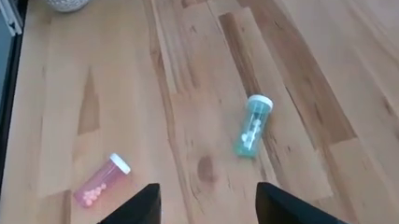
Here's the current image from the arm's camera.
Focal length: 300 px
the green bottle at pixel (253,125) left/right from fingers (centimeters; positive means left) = -6.2
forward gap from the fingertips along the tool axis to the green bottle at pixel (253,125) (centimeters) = 20.6
